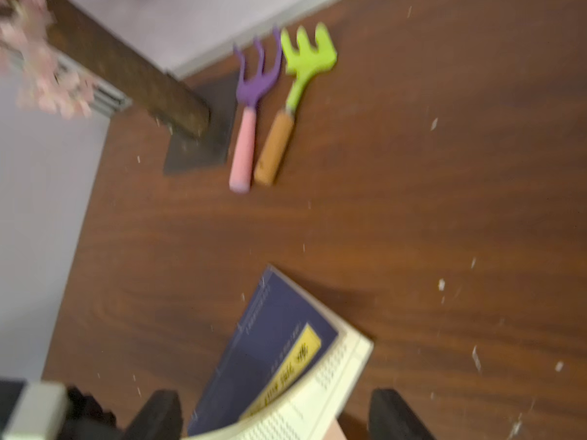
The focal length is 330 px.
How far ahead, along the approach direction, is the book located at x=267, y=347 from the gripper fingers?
Close to 17.4 centimeters.
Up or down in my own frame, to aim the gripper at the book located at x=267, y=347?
Move the gripper down.
